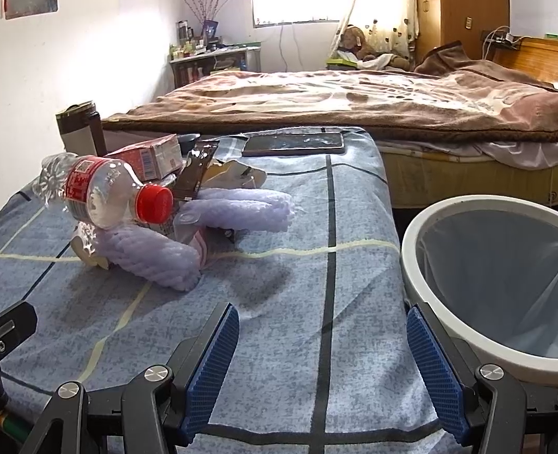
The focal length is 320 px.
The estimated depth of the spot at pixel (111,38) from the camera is 167 cm.
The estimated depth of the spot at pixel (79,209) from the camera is 23 cm.
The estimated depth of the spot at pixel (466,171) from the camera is 76 cm.
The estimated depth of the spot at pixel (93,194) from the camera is 22 cm.
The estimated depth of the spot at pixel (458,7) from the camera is 156 cm.
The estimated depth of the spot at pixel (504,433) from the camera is 4 cm.
